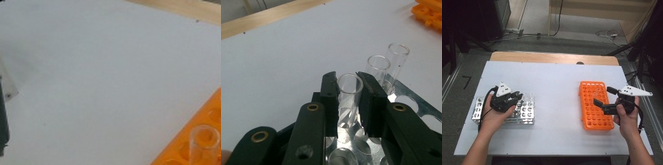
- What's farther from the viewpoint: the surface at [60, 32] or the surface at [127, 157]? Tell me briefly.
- The surface at [60, 32] sits farther back.
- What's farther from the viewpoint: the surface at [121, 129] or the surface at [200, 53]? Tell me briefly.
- The surface at [200, 53] sits farther back.
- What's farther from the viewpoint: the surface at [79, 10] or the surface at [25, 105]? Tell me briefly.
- The surface at [79, 10] sits farther back.
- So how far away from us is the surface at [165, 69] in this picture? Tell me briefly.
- That's 0.357 m.
